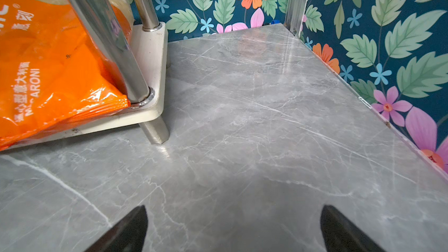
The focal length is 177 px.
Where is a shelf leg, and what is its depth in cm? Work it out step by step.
Position in the image: (156, 129)
Edges: (146, 135), (165, 125)
Span in pixels = sqrt((165 - 146)^2 + (135 - 125)^2) = 21 px
Real span: about 2.5 cm
Distance from the camera = focal length * real span / span in pixels = 177 * 2.5 / 21 = 21.1 cm
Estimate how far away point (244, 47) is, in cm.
36.4
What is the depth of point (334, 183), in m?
0.180
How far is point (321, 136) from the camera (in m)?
0.216
